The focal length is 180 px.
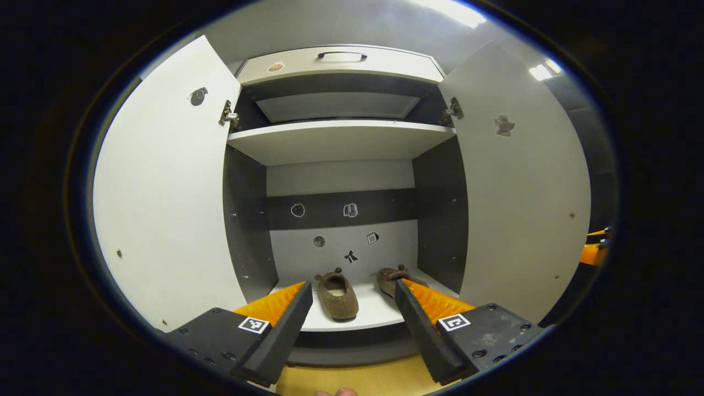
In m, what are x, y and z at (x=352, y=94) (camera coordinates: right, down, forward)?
(0.002, -0.344, 0.419)

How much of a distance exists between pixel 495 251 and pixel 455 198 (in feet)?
0.60

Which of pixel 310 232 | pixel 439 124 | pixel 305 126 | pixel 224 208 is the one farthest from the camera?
pixel 310 232

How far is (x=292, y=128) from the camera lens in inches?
12.66

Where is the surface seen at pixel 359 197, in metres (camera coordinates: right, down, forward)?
(0.028, -0.011, 0.573)

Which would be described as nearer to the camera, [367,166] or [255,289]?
[255,289]

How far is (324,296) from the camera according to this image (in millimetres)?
352

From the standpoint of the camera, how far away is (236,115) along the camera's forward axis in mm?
270

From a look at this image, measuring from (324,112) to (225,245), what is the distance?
52.4cm

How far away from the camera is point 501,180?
215 mm

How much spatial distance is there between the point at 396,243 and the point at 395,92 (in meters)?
0.55

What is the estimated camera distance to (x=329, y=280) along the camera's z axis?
1.407ft

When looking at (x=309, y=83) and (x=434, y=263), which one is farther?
(x=434, y=263)

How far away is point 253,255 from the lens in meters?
0.39

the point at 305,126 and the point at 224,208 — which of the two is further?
the point at 305,126

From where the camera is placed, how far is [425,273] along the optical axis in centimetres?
51.0

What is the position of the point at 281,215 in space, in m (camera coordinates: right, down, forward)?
(-0.226, 0.058, 0.539)

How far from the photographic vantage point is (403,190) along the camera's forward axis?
1.940ft

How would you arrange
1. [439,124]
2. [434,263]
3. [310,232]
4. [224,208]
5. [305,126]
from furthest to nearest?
[310,232]
[434,263]
[439,124]
[305,126]
[224,208]

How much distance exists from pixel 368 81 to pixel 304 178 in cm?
38.8

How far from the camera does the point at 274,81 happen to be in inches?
11.65

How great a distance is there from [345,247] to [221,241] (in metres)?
0.39

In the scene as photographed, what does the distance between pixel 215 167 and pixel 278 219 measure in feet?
1.07
